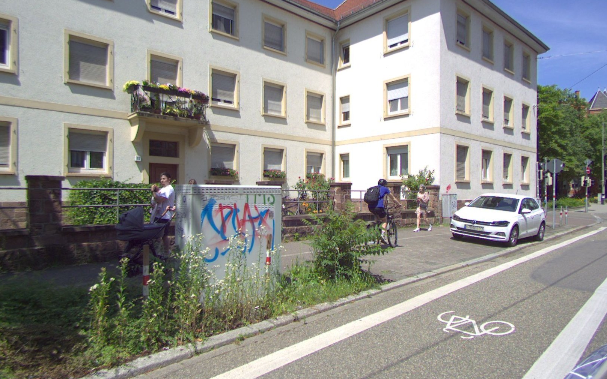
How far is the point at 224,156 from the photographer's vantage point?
16.0 meters

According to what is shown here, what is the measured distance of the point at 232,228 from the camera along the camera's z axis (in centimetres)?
479

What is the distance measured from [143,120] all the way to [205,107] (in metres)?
2.98

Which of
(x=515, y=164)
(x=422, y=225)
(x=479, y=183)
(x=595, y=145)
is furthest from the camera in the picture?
(x=595, y=145)

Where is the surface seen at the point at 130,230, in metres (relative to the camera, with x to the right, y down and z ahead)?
(-2.88, 0.66, 6.04)

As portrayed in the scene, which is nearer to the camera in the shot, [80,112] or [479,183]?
[80,112]

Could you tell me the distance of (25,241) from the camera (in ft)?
20.6

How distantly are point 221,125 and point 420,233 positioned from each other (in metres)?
8.97

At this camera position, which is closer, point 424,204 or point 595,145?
point 424,204

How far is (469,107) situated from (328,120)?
6805 millimetres

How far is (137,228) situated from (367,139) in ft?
47.6

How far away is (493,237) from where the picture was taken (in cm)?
1081

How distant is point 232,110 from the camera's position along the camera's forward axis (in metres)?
16.1

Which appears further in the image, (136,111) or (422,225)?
(422,225)

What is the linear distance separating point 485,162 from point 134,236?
1876 centimetres

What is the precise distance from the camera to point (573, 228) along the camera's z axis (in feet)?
53.9

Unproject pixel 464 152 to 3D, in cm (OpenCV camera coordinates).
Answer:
(749, -168, 1792)

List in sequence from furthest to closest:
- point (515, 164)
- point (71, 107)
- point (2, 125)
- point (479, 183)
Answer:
point (515, 164), point (479, 183), point (71, 107), point (2, 125)

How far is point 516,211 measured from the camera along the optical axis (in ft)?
36.9

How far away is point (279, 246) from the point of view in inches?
372

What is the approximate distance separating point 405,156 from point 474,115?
3.77m

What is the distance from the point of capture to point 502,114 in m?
20.4

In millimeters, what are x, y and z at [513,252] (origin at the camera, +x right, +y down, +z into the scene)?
(5487, 1592, 10135)
